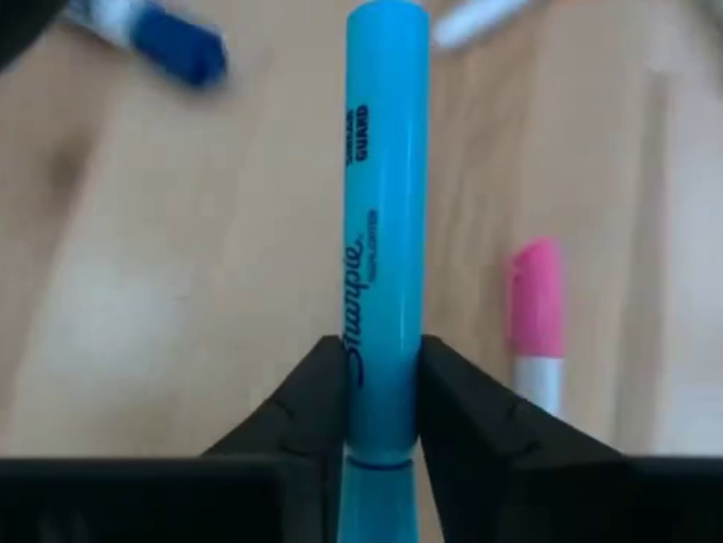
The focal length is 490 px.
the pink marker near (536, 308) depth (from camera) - 15 centimetres
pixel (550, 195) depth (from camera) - 17 centimetres
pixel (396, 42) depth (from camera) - 9 centimetres
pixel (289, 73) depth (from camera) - 16 centimetres
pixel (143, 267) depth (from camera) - 14 centimetres
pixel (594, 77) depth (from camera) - 18 centimetres
